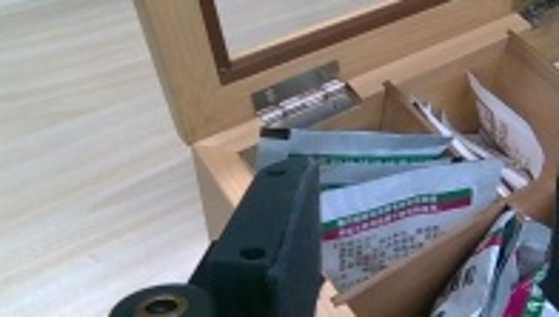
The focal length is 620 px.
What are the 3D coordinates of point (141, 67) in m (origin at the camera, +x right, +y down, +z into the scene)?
(-0.075, -0.051, 0.366)

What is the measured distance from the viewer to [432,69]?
0.253 metres

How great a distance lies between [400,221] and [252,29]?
0.300 feet

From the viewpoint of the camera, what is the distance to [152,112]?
1.124 ft

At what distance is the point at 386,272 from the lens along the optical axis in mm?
190

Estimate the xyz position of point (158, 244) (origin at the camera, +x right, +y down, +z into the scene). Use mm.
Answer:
(-53, 39, 289)

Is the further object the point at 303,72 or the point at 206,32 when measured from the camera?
the point at 303,72

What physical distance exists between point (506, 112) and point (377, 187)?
0.274 feet

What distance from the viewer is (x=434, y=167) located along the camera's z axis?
0.654 feet

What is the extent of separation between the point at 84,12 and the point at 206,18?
0.210 meters

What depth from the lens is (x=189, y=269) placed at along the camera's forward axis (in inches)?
11.02

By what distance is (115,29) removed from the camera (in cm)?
38.7

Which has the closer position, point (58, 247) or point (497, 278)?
point (497, 278)

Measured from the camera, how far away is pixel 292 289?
0.083m

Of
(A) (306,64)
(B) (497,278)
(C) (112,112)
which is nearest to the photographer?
(B) (497,278)

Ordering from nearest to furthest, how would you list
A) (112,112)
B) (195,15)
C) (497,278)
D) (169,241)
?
(497,278) < (195,15) < (169,241) < (112,112)

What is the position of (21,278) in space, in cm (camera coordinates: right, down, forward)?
(-10.7, 5.1, 28.0)

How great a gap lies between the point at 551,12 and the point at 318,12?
12.0 cm

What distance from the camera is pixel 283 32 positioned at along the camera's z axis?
0.242m

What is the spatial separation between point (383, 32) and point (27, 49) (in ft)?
0.726

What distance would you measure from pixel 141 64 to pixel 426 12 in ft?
0.584

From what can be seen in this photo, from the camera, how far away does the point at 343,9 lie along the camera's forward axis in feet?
0.821

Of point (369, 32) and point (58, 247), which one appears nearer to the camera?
point (369, 32)
